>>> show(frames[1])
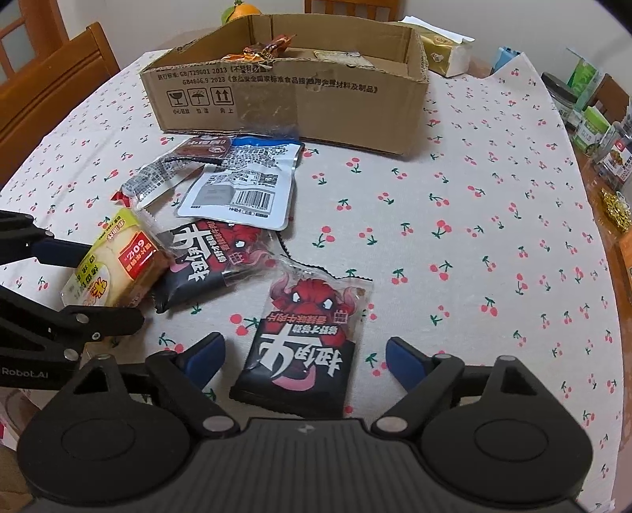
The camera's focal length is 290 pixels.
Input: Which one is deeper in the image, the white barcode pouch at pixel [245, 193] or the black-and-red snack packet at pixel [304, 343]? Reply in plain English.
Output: It would be the white barcode pouch.
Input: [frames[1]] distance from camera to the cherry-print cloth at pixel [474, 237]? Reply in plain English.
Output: It's 19.5 centimetres away.
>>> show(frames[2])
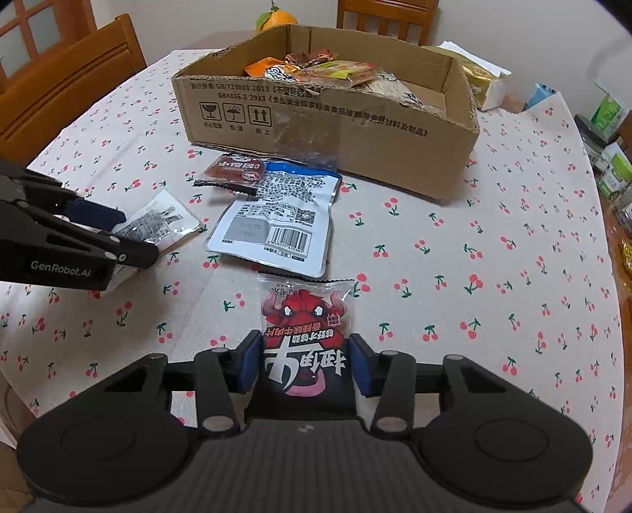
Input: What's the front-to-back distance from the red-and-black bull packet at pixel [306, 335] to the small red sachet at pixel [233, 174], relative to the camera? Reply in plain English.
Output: It's 7.5 centimetres farther away.
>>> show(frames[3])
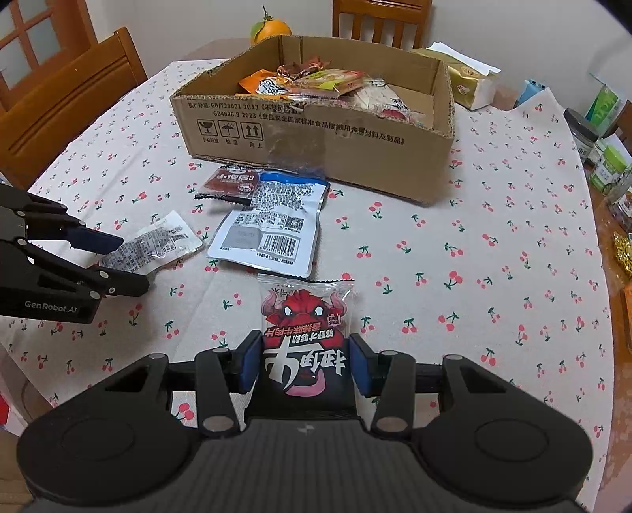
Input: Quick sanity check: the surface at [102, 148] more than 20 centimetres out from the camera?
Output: Yes.
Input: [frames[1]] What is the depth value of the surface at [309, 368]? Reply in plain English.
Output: Estimated at 13.8 centimetres.
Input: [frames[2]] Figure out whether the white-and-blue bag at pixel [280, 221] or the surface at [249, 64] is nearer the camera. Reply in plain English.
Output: The white-and-blue bag at pixel [280, 221] is closest.
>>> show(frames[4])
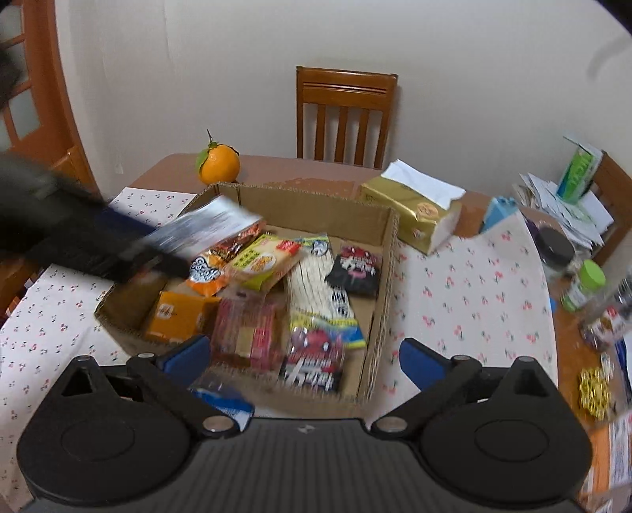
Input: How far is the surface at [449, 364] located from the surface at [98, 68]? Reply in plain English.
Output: I get 199.4 centimetres.
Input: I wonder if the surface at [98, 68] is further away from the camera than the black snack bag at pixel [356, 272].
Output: Yes.
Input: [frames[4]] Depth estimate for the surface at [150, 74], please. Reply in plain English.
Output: Close to 108.4 centimetres.
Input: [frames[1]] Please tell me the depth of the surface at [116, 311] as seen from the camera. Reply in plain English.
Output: Somewhere near 13.6 centimetres.
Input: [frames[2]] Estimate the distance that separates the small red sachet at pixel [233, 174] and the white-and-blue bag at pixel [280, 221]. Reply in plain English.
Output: Estimated: 6.1 centimetres.
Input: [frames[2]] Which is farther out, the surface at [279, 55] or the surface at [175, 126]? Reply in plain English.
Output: The surface at [279, 55], it's more distant.
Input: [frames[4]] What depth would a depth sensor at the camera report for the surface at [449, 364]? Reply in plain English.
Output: It's 9.2 centimetres away.
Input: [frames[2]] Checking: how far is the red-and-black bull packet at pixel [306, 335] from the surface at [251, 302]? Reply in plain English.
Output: About 5.5 centimetres.
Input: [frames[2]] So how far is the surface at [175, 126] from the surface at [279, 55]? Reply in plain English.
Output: The distance is about 19.6 centimetres.
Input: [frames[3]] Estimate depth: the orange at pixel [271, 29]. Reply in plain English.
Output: 40.8 centimetres or so.
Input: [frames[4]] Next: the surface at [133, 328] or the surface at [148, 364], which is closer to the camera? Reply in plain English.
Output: I'd say the surface at [148, 364].
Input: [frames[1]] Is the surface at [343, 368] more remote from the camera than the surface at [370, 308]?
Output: No.
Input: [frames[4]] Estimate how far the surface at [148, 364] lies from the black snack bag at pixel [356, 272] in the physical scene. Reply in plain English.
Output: The distance is about 26.1 centimetres.
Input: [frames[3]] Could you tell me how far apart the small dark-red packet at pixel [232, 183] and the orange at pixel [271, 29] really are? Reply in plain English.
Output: 41.0 centimetres or so.
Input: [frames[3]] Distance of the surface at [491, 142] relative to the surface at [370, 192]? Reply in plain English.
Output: I'd say 22.4 centimetres.
